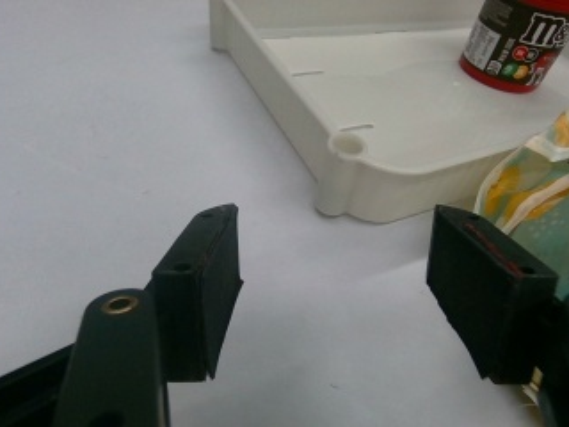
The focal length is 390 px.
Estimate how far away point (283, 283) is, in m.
0.153
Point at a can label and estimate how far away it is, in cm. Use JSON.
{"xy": [520, 32], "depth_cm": 26.3}
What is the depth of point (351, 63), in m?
0.285
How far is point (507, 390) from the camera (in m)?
0.137
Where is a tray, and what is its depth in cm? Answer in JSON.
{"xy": [400, 130], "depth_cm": 23.6}
